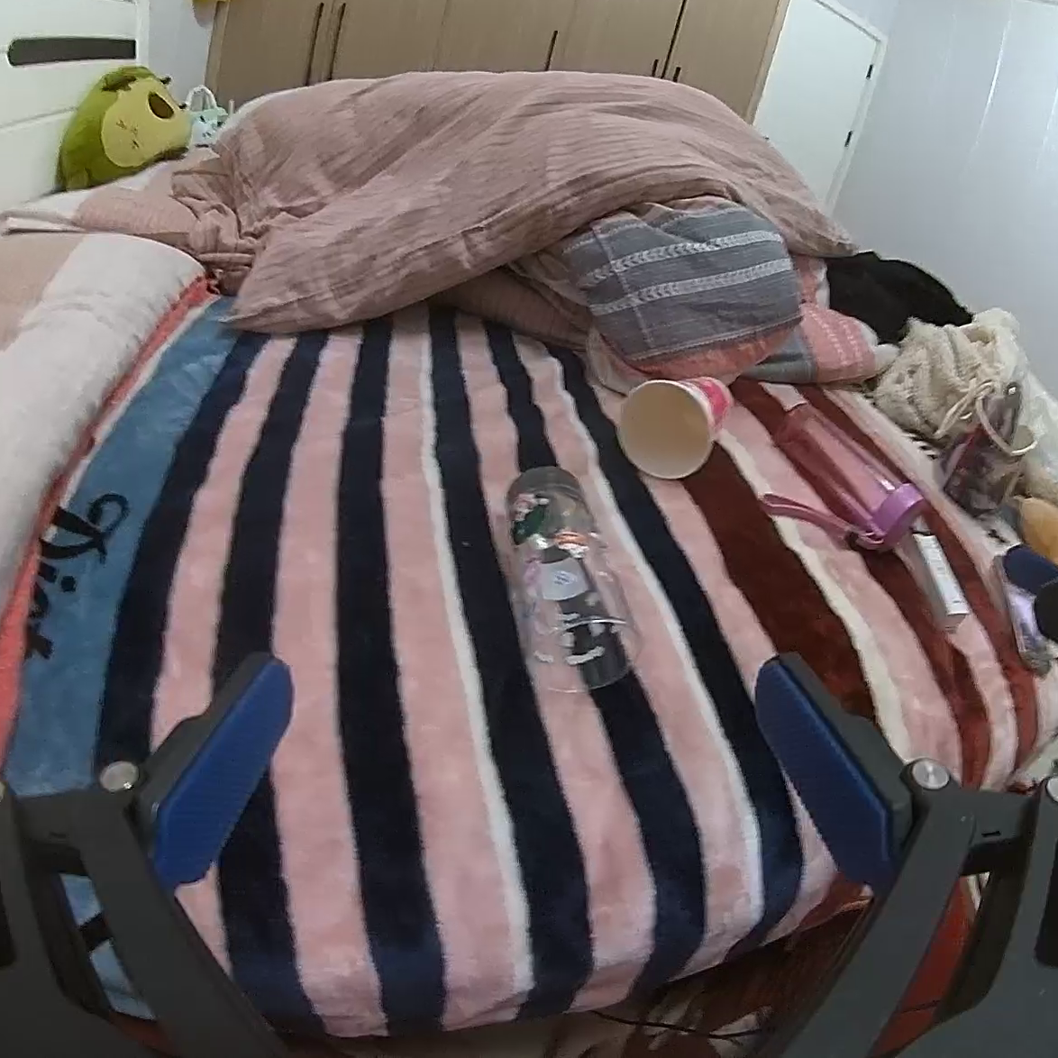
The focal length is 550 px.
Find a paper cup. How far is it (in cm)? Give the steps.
Location: (670, 425)
Edges: (624, 402), (715, 440)
Size in pixels = sqrt((715 - 624)^2 + (440 - 402)^2) = 99 px
True size ≈ 8.2 cm
Depth = focal length * true size / size in pixels = 550 * 8.2 / 99 = 45.6 cm
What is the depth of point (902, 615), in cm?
38.3
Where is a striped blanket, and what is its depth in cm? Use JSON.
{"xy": [460, 844], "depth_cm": 21.5}
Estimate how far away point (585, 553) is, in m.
0.309
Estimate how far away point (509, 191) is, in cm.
54.0
